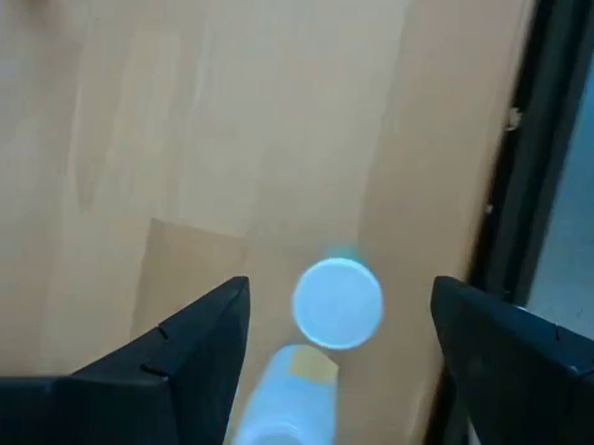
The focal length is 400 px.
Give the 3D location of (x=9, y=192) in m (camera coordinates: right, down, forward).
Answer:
(-0.139, -0.015, 0.194)

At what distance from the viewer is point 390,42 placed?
0.559ft

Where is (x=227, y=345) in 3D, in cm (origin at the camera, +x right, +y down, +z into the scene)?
(-1.5, 2.6, 8.3)

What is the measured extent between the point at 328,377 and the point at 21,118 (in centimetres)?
18.5

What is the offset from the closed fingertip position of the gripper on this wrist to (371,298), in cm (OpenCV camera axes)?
(1.0, 0.2, 0.5)

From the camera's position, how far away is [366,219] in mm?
175

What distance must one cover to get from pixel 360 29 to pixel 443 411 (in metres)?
0.17

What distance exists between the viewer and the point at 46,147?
0.19 metres

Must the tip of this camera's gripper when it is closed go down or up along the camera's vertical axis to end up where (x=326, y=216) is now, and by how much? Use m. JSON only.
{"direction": "up", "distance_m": 0.023}

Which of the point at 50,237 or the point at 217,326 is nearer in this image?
the point at 217,326

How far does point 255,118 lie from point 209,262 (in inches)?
2.70

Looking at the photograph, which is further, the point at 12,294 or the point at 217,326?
the point at 12,294

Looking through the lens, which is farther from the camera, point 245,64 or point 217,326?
point 245,64

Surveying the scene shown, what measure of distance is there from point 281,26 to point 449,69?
0.07 m

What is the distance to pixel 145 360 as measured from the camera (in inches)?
2.42

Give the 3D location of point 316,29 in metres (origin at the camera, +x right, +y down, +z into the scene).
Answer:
(0.008, -0.084, 0.173)

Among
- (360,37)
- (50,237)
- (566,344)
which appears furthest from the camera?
(50,237)

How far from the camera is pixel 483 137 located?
169 mm

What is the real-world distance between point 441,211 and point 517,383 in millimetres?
113

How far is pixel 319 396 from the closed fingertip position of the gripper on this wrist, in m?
0.05

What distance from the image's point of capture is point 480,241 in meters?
0.17

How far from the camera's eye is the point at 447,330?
0.300 feet

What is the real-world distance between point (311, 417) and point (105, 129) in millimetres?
153

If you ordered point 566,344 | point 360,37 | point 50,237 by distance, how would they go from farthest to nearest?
point 50,237
point 360,37
point 566,344

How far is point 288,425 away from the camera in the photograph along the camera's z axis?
12.2 centimetres

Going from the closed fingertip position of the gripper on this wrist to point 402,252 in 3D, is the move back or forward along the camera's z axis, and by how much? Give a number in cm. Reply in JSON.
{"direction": "forward", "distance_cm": 6.5}

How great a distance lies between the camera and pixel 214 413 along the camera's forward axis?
77 millimetres
